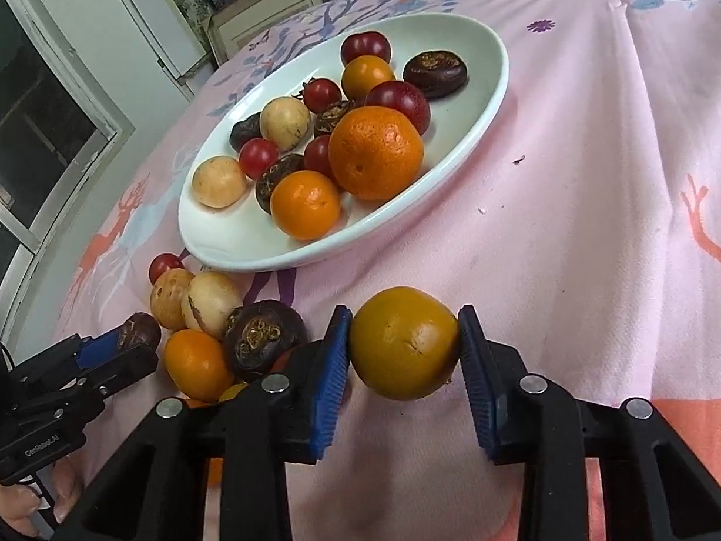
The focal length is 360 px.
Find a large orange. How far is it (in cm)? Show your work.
Position in the image: (375, 148)
Edge pixels: (328, 153), (423, 153)
Apparent span = 423 − 328 = 95 px
Real span ≈ 4.6 cm
Distance from the camera = focal length × real span ÷ apparent span = 360 × 4.6 ÷ 95 = 17.4 cm
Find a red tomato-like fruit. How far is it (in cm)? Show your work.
Position in the image: (398, 95)
Edge pixels: (374, 87), (430, 117)
Apparent span = √((430 − 374)² + (117 − 87)²) = 64 px
Real span ≈ 3.6 cm
Distance from the camera = focal length × real span ÷ apparent span = 360 × 3.6 ÷ 64 = 20.2 cm
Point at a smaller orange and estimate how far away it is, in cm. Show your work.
Position in the image: (304, 201)
Edge pixels: (283, 232), (327, 177)
Apparent span = √((327 − 283)² + (232 − 177)²) = 70 px
Real span ≈ 3.6 cm
Distance from the camera = focal length × real span ÷ apparent span = 360 × 3.6 ÷ 70 = 18.5 cm
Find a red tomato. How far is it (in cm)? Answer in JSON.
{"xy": [258, 153], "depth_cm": 23.7}
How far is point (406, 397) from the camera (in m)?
0.103
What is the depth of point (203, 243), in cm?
20.2
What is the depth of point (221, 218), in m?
0.237
